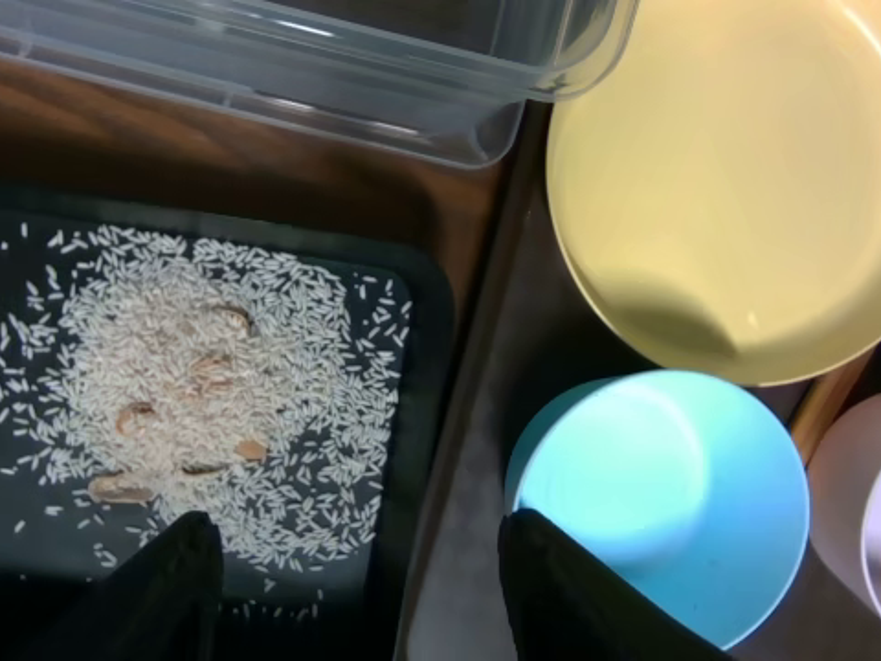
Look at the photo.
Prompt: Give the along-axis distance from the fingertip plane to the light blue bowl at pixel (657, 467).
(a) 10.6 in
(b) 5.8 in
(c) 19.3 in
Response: (b)

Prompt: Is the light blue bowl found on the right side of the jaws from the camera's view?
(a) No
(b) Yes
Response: (b)

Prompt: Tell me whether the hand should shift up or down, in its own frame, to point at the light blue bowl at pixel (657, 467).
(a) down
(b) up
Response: (a)

